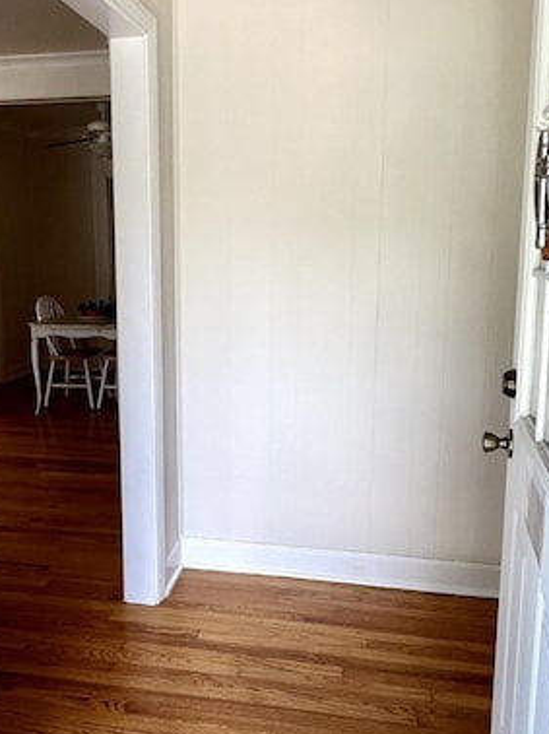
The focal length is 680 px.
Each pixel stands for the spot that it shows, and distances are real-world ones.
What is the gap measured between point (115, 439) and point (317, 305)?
2.77 m

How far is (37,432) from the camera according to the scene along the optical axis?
5.23 metres

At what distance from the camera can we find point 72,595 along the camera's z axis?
2830mm

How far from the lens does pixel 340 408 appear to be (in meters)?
2.84

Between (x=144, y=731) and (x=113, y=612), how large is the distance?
0.69 meters

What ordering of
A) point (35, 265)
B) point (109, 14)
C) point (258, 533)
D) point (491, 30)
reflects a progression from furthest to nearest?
point (35, 265)
point (258, 533)
point (491, 30)
point (109, 14)

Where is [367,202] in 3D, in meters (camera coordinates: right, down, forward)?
(0.35, -0.65, 2.69)

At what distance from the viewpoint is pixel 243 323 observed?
9.34 ft

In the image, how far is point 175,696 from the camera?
223cm

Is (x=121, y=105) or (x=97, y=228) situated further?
(x=97, y=228)

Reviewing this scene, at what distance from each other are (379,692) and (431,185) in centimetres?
181

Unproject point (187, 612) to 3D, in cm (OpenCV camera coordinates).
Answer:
(-35, 96, 271)

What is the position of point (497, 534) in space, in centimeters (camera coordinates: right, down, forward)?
(89, 67, 285)

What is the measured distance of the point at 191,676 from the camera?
2.33m

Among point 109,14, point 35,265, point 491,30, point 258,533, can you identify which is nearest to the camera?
point 109,14

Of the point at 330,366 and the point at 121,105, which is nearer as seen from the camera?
the point at 121,105

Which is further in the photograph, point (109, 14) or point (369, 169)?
point (369, 169)

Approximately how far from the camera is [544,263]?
4.73ft

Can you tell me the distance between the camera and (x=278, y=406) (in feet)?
9.47

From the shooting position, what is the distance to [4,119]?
6378mm

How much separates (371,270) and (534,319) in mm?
1221

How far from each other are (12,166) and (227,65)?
5.07 m

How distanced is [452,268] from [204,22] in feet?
4.53
